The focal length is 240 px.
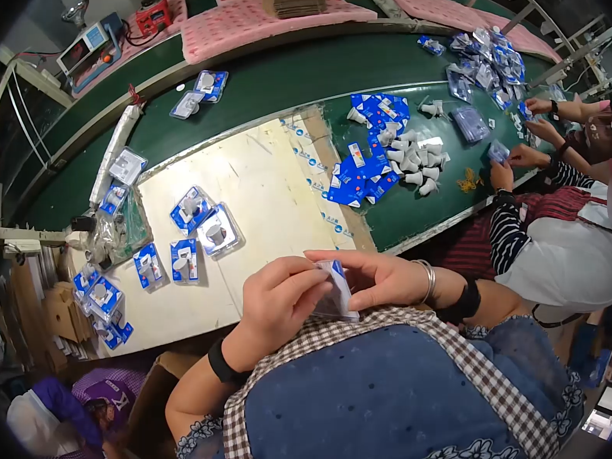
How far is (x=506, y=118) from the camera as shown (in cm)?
57.9

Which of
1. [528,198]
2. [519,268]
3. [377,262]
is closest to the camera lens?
[377,262]

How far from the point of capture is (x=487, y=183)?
553mm

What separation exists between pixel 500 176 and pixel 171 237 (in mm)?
847

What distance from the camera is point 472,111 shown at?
1.738ft

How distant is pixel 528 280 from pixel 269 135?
654 mm

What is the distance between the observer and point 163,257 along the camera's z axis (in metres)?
0.476

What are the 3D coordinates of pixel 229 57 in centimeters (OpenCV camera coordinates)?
(-21.3, -46.8, 49.8)

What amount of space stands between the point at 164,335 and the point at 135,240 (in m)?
0.242

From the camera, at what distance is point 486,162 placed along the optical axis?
0.552 meters

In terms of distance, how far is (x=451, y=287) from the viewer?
0.248 metres

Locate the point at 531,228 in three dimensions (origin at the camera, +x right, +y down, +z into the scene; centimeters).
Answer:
(49.9, -0.2, 34.5)

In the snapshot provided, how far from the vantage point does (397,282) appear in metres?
0.232

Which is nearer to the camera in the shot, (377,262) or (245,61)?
(377,262)

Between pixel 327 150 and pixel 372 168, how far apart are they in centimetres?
10.9

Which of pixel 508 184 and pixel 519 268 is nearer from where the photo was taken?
pixel 519 268

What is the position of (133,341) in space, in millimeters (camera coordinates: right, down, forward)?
(-465, 301, 457)

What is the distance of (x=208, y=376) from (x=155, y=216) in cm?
40.0

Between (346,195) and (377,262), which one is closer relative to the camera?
(377,262)

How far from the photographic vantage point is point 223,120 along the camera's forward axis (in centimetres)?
51.6

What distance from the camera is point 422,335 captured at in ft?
0.552

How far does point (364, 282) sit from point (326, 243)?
220 millimetres

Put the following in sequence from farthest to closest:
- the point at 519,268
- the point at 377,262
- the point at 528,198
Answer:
the point at 528,198, the point at 519,268, the point at 377,262
